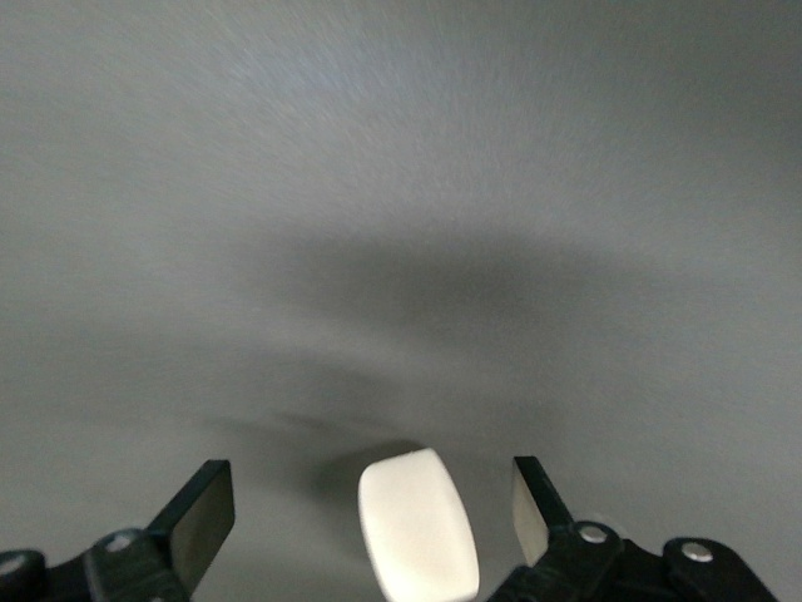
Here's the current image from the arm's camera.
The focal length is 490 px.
What's the left-right separation from the fingertips to the bun? -> right: 0.015 metres
Based on the wrist camera, what up or down move of the end effector aligns it with the bun? -> down: 0.023 metres
Tell me whether the jaws would still fall short of the bun once pushed 0.04 metres along their axis. -> no
